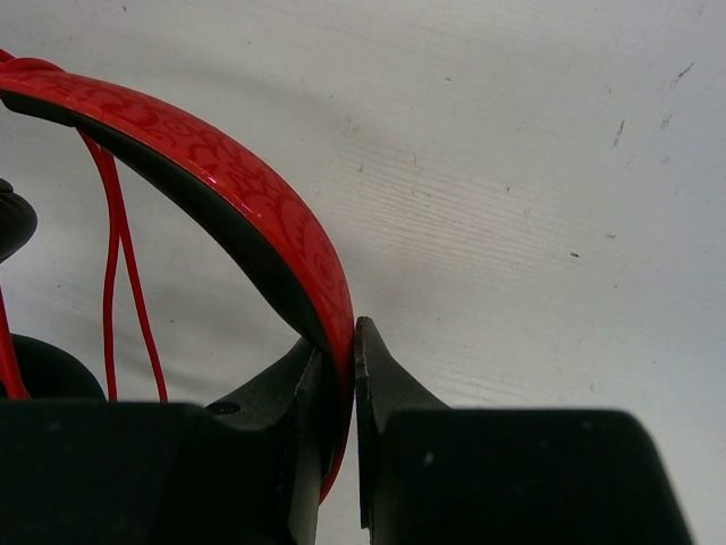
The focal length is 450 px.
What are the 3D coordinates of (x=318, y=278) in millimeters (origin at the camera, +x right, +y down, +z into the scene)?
(-11, 0, 105)

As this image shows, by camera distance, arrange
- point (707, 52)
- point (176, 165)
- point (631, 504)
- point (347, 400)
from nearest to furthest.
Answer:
1. point (631, 504)
2. point (176, 165)
3. point (347, 400)
4. point (707, 52)

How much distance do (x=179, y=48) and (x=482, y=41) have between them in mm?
174

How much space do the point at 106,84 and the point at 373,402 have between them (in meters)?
0.096

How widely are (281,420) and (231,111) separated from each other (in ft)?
0.761

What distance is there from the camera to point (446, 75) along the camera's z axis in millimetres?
246

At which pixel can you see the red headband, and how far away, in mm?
[227,170], 100 mm

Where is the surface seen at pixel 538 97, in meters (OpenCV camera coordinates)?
(0.096, -0.100, 0.242)

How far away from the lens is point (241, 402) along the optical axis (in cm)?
8.0

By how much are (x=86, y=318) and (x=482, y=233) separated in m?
0.244

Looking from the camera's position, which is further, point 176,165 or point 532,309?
point 532,309

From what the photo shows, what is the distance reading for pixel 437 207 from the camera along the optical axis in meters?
0.250

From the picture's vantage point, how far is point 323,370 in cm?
11.2

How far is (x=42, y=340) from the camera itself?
10.86 inches

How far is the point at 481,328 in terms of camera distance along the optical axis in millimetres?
251

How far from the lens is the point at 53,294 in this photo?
0.273 metres

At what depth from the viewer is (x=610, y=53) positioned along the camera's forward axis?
23.7 centimetres

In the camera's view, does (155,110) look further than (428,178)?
No
